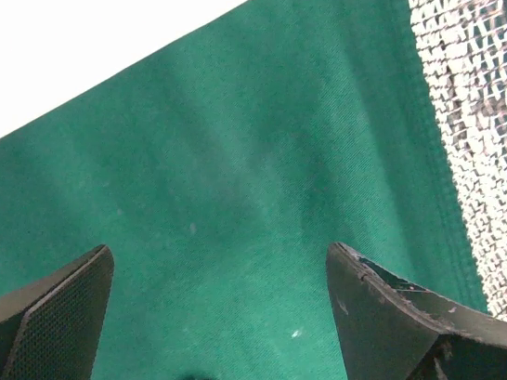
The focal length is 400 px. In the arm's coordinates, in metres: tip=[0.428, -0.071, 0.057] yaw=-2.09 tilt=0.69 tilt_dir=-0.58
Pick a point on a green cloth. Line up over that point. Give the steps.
Green cloth: pixel (249, 152)
Spot straight below the gripper: (215, 229)
Gap right in the picture: about 0.015 m
Gap up in the picture: about 0.035 m
Picture right, in the arm's axes = (cos(yaw), sin(yaw)) = (cos(-2.09), sin(-2.09)) = (-0.496, -0.868)
Picture up, in the arm's axes = (-sin(yaw), cos(yaw)) = (0.868, -0.496)
Move = gap right * picture right + gap up * picture up = 0.015 * (-0.496, -0.868) + 0.035 * (0.868, -0.496) = (0.023, -0.030) m
Target = tip + move = (0.428, -0.071) + (0.023, -0.030) = (0.451, -0.101) m
Length of the move = sqrt(0.023^2 + (-0.030)^2) = 0.038 m
Lined up already (within 0.02 m)? 0.038 >= 0.02, so no
